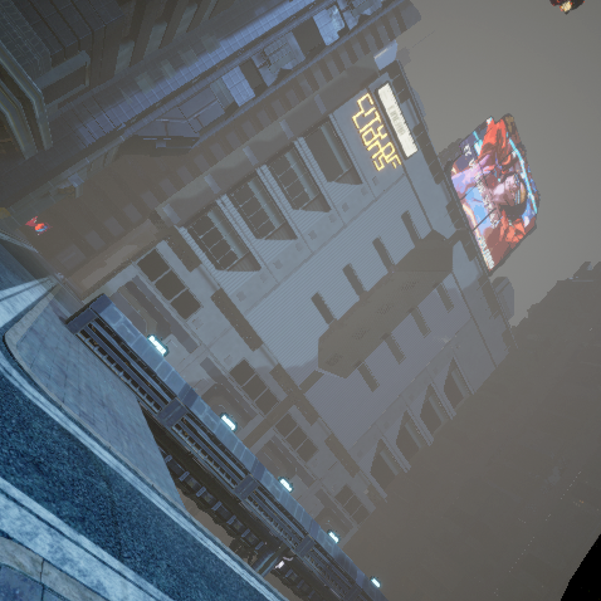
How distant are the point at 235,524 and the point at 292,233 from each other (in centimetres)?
3579

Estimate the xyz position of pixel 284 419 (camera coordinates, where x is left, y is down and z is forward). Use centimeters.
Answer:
(212, 1567, 5120)

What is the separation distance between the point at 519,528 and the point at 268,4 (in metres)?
69.2

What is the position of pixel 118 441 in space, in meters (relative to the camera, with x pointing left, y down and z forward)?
(4.07, 3.18, 8.60)

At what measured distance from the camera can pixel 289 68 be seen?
42.7 meters

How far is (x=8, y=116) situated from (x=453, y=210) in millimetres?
56733

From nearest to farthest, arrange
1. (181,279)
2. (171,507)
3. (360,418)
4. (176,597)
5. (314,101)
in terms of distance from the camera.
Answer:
(176,597) < (171,507) < (181,279) < (314,101) < (360,418)

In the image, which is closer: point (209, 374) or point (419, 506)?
point (209, 374)

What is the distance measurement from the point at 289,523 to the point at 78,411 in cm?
1814

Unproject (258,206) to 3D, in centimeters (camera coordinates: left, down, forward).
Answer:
(499, -1065, 4800)

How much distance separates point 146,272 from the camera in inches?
1649

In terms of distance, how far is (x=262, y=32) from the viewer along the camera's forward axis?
125 ft

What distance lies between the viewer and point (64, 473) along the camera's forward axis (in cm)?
503

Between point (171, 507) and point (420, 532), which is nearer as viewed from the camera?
point (171, 507)

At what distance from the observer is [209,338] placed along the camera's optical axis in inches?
1785

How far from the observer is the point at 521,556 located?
2035 inches

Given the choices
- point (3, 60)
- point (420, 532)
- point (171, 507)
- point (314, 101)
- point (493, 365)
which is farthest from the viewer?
point (493, 365)

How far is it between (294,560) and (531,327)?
2927 inches

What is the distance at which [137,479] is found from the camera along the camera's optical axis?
24.8 ft

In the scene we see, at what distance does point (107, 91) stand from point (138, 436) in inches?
1221

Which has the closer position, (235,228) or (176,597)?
(176,597)

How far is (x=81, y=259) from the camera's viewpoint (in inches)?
2021

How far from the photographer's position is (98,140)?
32456 millimetres
